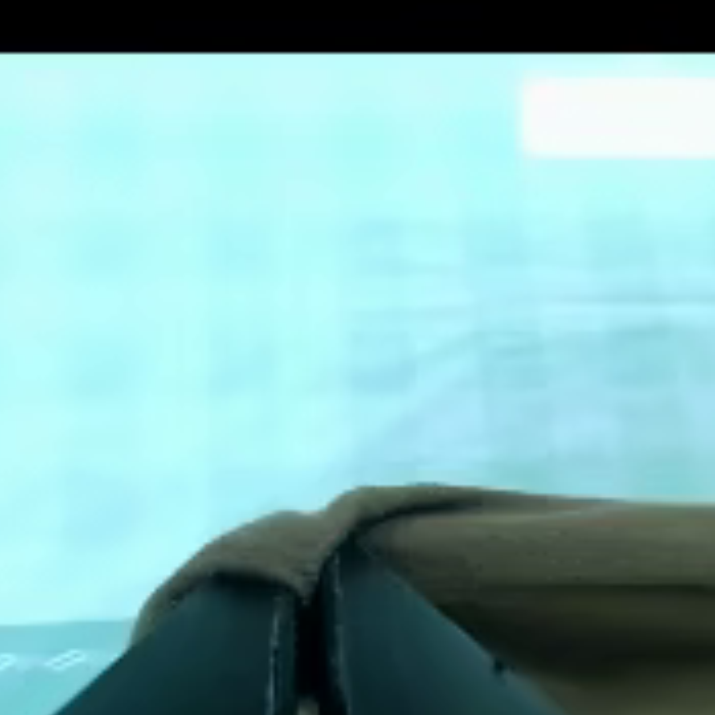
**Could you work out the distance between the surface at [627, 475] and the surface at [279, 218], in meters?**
roughly 0.244m

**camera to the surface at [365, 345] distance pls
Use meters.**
roughly 0.563m

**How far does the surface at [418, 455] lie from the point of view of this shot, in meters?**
roughly 0.536m

